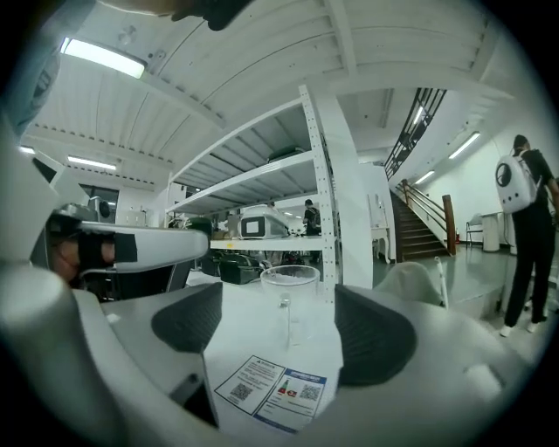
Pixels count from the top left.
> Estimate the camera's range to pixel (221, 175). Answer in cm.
About 159.8 cm
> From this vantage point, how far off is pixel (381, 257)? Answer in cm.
About 249.7 cm
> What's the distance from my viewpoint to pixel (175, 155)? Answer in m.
About 2.375 m
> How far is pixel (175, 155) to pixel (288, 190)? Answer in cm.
About 296.3 cm
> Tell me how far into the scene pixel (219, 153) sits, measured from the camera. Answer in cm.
About 111.0 cm
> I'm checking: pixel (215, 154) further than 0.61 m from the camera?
Yes
